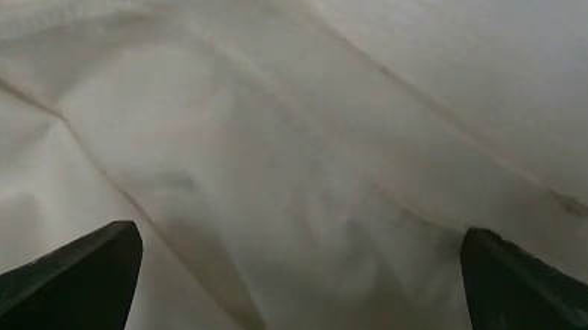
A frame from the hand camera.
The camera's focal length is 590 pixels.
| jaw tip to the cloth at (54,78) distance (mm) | 89 |
